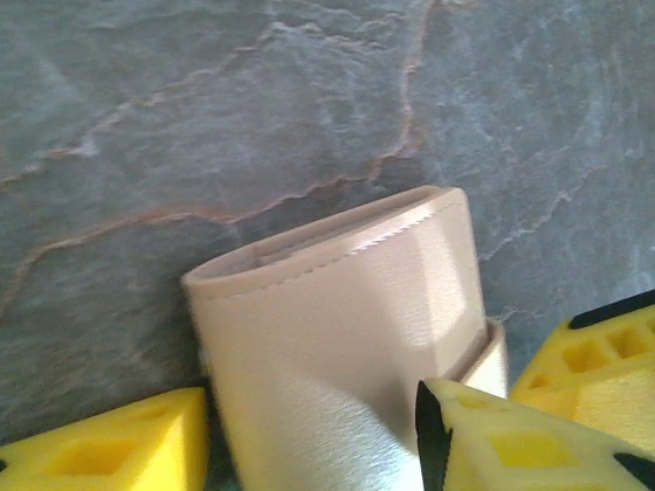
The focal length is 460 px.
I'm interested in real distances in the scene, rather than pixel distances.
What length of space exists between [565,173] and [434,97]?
8.0 centimetres

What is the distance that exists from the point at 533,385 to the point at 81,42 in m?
0.14

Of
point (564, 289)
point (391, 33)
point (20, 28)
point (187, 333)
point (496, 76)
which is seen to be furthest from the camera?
point (564, 289)

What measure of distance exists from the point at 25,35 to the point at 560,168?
0.575 ft

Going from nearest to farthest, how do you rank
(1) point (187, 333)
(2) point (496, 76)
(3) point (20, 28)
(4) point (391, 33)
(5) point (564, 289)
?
1. (3) point (20, 28)
2. (1) point (187, 333)
3. (4) point (391, 33)
4. (2) point (496, 76)
5. (5) point (564, 289)

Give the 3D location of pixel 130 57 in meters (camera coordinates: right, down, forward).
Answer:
(-0.036, -0.034, 0.082)

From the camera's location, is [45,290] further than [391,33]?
No

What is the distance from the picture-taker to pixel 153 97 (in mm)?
85

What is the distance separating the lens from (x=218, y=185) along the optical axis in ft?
0.31

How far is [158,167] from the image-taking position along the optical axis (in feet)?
0.28

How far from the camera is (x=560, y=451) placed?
6.6 centimetres

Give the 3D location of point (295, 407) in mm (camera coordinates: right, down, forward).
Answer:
(-6, 29, 83)

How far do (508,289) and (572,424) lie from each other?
0.09 meters

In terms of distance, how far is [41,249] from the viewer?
0.07 metres

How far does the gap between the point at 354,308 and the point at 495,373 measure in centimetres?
5.3

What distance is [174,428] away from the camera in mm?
72

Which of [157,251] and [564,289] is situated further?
[564,289]

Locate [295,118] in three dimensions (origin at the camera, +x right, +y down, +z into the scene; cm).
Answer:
(-0.7, -2.9, 10.4)

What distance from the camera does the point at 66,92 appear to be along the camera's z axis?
7.6 cm

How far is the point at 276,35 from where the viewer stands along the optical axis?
10.0 cm

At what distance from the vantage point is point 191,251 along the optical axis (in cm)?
9.1

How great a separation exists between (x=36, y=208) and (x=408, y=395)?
8.0 centimetres
